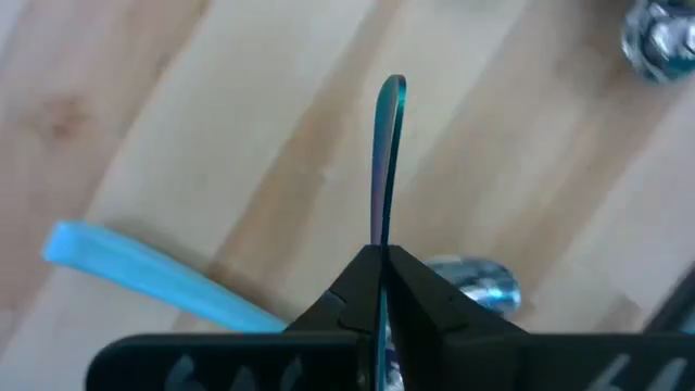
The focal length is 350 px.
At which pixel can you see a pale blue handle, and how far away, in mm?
(141,277), 121 mm

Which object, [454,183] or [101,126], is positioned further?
[454,183]

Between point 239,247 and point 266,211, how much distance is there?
1.7cm

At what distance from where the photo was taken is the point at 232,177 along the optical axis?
0.414ft

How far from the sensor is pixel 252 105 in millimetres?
122

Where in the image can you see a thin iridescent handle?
[386,152]

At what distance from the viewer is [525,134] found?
13.9cm

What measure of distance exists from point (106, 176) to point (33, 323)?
0.06 metres

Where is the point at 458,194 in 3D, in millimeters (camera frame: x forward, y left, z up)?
(141, -43, 2)

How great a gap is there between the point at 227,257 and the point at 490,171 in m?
0.11

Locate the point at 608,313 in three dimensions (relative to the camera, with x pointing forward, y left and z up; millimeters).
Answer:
(165, -123, -54)

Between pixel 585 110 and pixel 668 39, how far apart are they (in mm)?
32

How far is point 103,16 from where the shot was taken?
110 mm

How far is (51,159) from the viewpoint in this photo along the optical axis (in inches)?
4.57

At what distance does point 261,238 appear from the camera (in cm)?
13.3

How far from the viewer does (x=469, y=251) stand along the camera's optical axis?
14.7cm

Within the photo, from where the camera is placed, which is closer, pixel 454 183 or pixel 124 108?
pixel 124 108

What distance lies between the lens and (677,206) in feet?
0.52

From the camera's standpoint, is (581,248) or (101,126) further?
(581,248)
